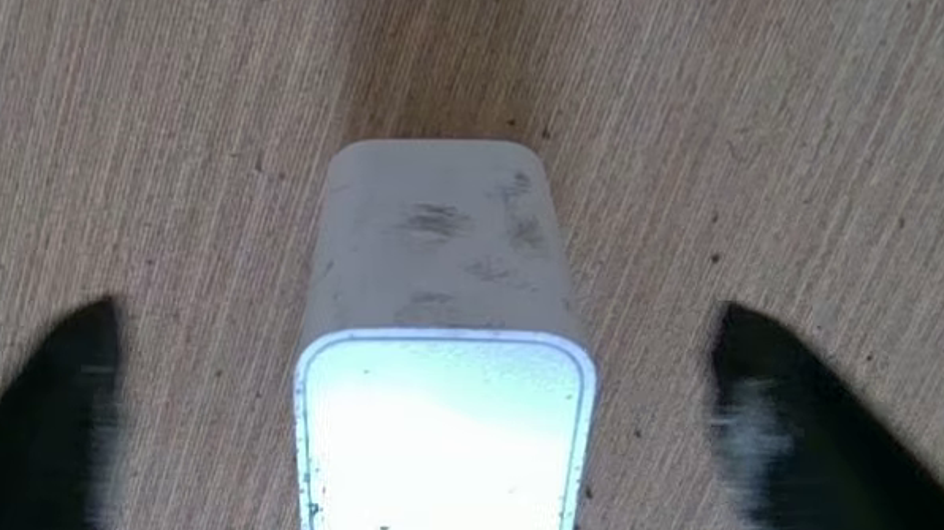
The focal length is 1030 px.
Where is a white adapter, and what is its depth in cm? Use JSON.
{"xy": [447, 382], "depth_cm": 9.7}
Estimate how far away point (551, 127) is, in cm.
14.2
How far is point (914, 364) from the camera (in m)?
0.149
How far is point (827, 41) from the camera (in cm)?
13.7
